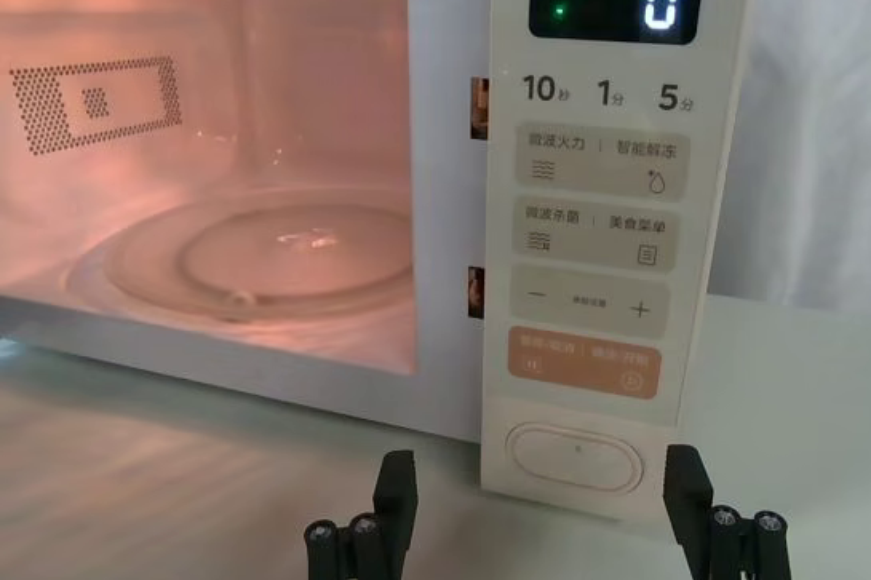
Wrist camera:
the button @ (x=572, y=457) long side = 0.057 metres
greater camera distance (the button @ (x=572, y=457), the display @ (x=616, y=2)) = the button
